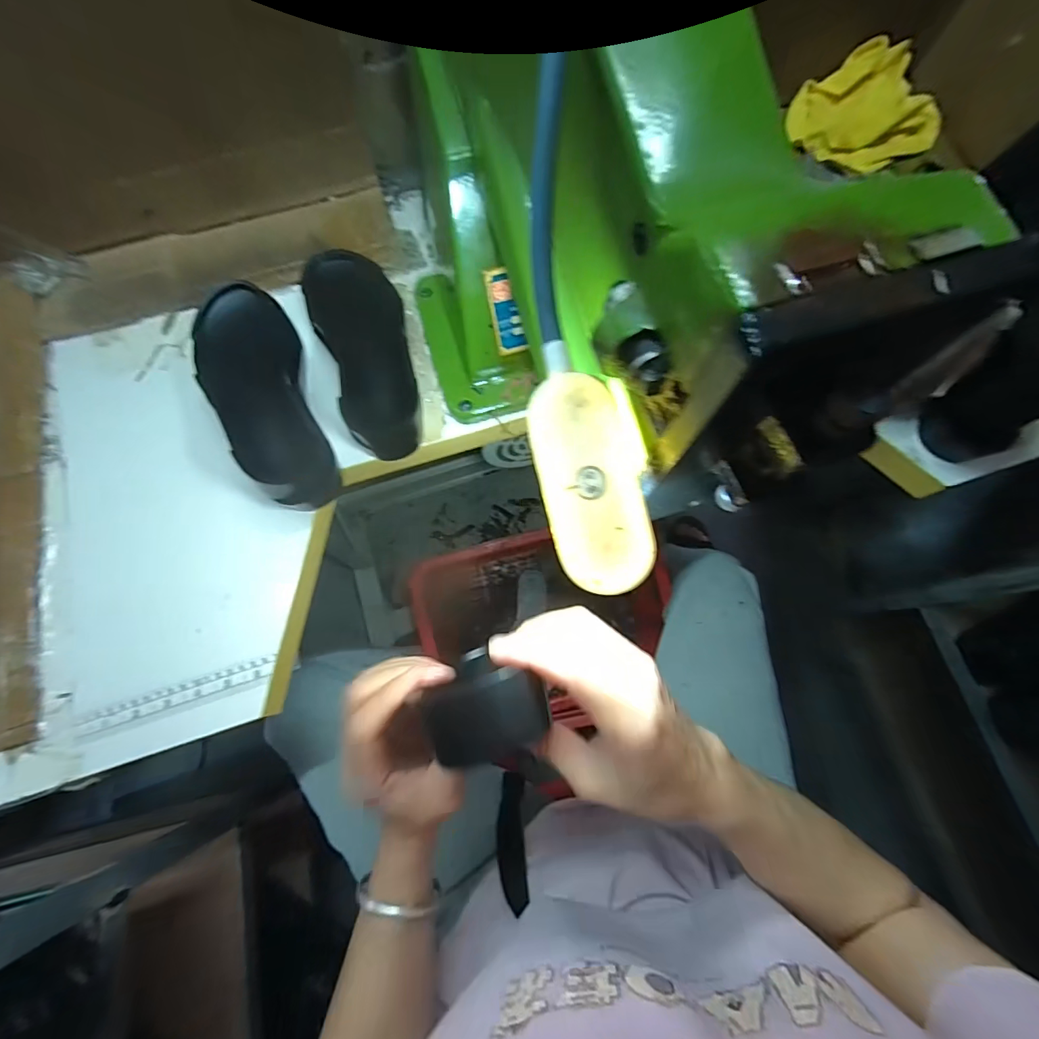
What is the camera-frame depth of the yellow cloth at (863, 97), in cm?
59.1
